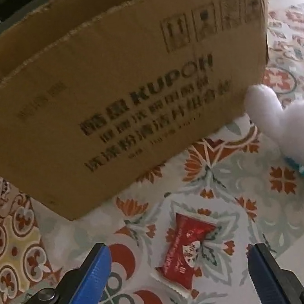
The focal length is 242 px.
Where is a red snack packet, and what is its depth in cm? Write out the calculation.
Pixel: (184, 256)
Endpoints: (174, 283), (197, 218)
Size in the image = √((197 - 174)² + (283 - 218)²) = 69 px
Physical size ≈ 5.4 cm
Depth = focal length · physical size / size in the image = 242 · 5.4 / 69 = 18.9 cm
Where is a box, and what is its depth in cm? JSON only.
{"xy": [119, 90], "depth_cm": 13.7}
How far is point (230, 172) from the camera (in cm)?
21.6
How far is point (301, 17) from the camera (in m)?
0.315
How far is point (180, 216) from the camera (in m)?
0.197
